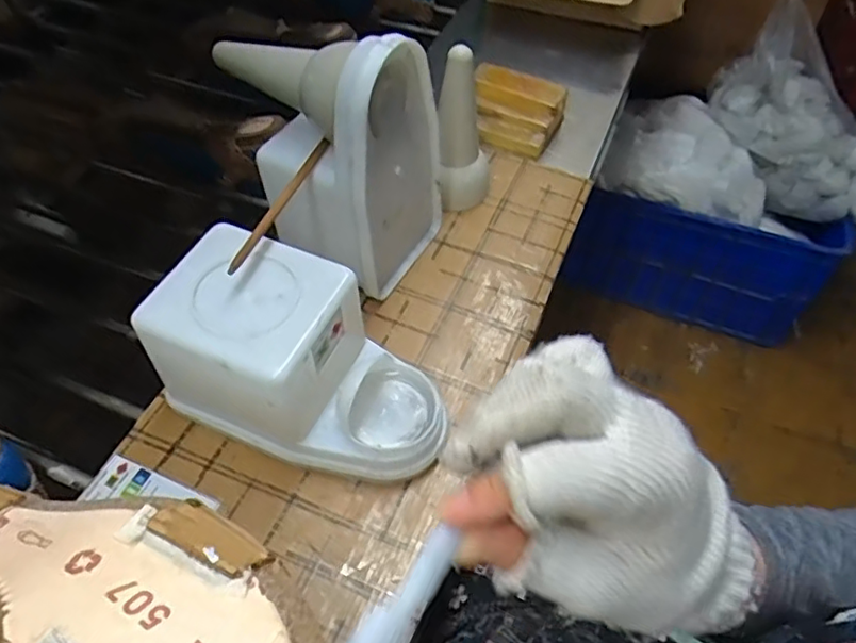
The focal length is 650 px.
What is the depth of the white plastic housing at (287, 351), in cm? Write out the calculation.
Opposite edges: (145, 297), (447, 431)
Actual size ≈ 21.7 cm
Size in the image = √((447 − 145)² + (431 − 297)²) = 330 px
Depth = focal length × actual size ÷ size in the image = 650 × 21.7 ÷ 330 = 42.7 cm
